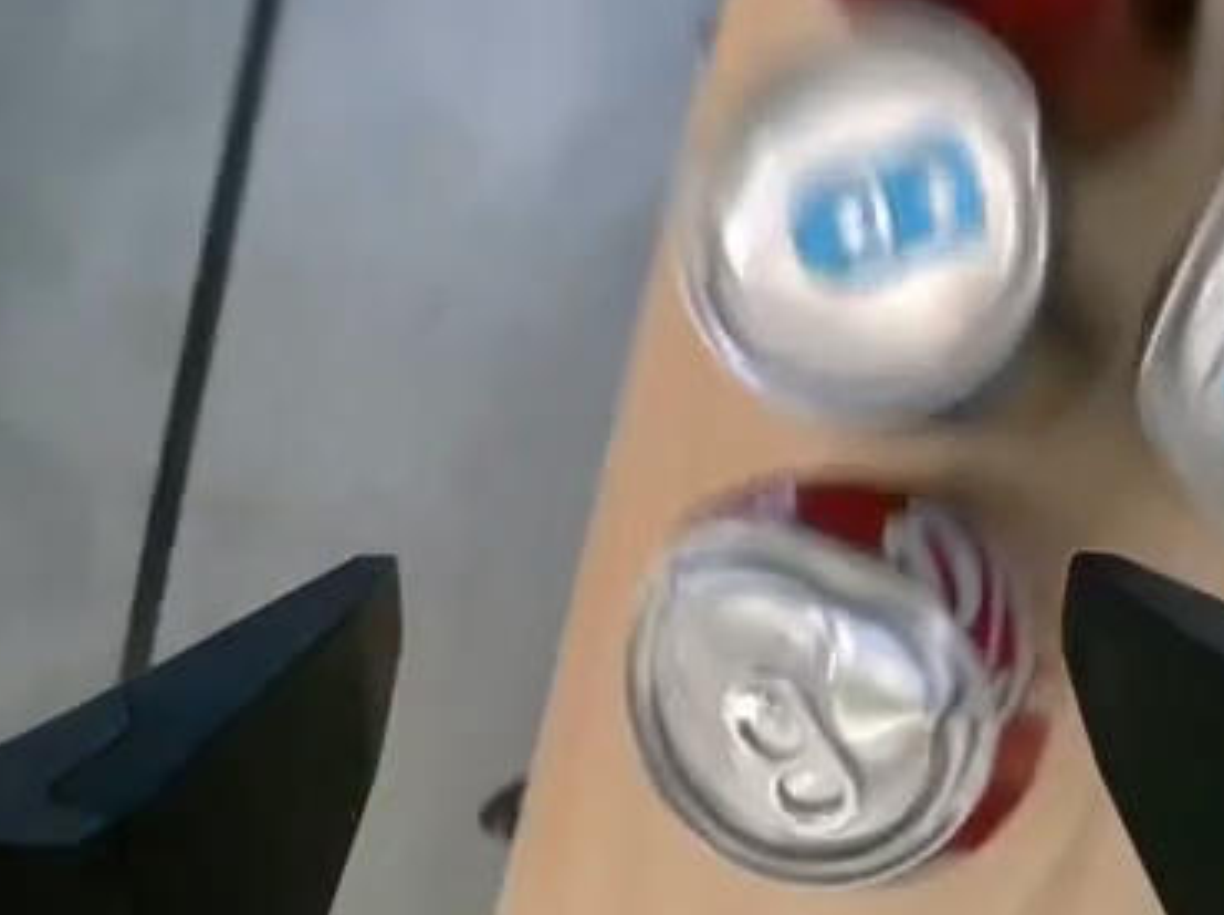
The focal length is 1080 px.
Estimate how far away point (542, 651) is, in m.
1.433
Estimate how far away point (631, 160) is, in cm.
138.9
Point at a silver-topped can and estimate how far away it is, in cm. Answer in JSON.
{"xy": [864, 203], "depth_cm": 13.4}
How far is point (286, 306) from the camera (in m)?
1.670
